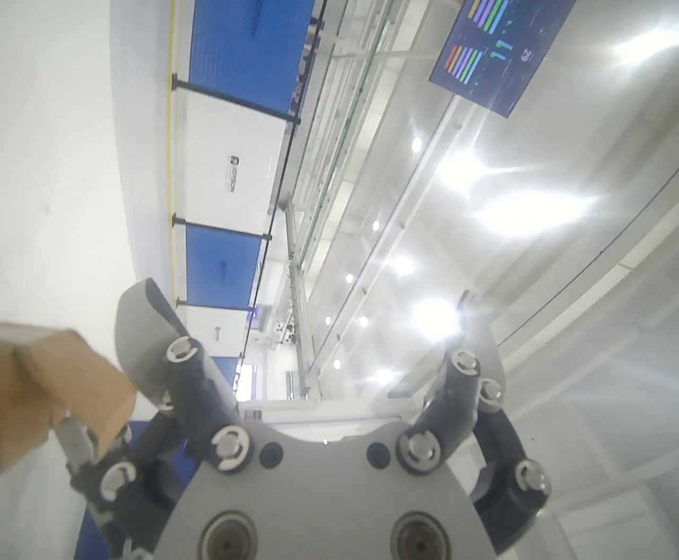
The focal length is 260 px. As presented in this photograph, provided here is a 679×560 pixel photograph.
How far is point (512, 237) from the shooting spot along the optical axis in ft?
11.860

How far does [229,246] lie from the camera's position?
3.300 meters

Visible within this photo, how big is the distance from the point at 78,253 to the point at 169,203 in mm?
2939

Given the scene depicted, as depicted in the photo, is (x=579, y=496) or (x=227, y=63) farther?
(x=579, y=496)

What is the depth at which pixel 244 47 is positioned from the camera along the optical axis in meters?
2.106

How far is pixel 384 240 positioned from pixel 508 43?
3354 mm

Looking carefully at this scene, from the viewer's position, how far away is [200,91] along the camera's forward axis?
2.290 m

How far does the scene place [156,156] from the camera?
2239 mm

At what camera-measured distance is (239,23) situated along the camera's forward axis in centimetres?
199.3

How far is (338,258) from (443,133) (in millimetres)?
3346

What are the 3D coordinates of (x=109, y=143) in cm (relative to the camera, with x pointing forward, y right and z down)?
(36.2, -33.4, -20.7)

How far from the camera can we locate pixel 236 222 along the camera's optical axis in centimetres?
313.1

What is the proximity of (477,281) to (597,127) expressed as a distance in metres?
2.427

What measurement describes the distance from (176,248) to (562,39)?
5185 mm

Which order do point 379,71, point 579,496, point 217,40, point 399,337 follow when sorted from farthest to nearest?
point 399,337 > point 379,71 > point 579,496 > point 217,40

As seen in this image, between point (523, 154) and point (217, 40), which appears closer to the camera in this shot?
point (217, 40)

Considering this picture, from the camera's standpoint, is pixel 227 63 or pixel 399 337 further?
pixel 399 337

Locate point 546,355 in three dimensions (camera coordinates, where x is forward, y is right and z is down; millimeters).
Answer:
(3492, 3104, 1086)

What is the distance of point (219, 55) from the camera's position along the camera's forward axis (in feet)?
6.979

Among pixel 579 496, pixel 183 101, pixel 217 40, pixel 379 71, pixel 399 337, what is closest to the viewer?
pixel 217 40

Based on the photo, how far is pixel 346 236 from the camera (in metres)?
5.918

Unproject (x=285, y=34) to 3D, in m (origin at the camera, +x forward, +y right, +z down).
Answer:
(2.079, -0.380, -2.122)

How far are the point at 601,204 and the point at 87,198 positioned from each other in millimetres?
4332
